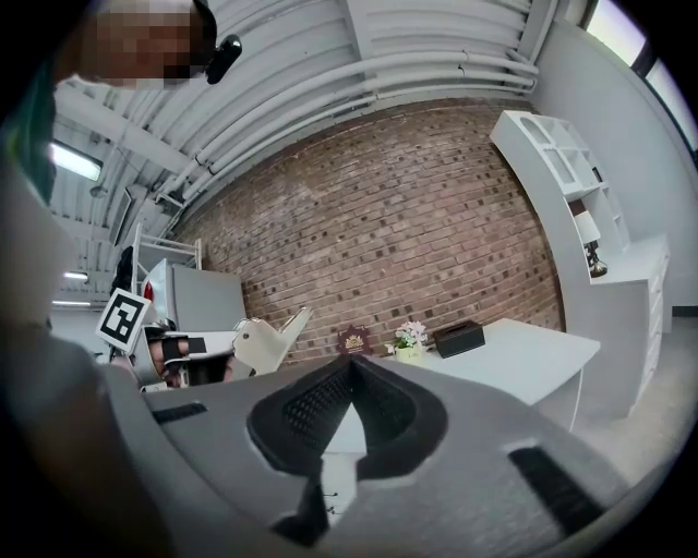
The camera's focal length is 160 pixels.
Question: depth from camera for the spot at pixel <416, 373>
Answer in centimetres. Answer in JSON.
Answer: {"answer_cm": 7.7}

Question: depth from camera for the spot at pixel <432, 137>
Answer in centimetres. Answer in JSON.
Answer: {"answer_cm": 93.9}

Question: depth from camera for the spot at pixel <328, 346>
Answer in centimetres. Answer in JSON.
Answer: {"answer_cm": 96.1}

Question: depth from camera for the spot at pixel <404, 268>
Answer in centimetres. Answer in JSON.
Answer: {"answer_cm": 91.2}

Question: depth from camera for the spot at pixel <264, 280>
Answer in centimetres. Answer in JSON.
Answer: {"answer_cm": 111.0}

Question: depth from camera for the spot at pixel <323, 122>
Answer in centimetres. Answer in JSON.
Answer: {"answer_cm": 113.5}

